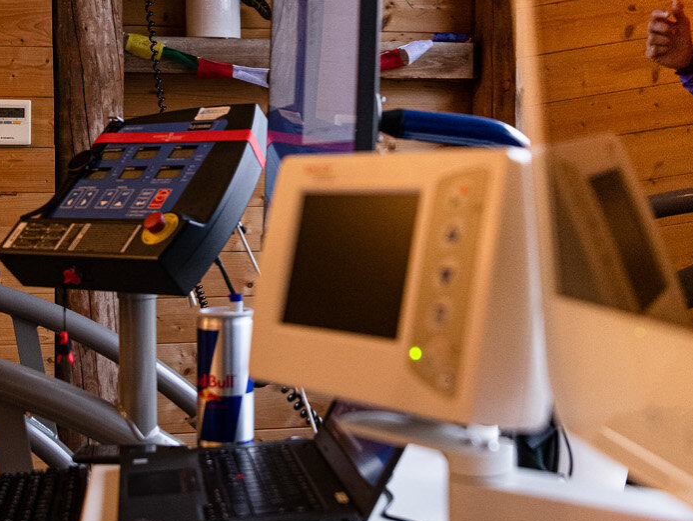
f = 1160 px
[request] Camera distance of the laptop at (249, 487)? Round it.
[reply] It's 47 inches away.
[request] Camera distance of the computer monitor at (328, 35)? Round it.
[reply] It's 62 inches away.
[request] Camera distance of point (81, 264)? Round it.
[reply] It's 63 inches away.
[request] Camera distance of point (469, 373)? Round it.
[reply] It's 41 inches away.
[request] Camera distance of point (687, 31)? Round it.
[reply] It's 30 inches away.
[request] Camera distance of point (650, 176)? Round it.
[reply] It's 30 inches away.
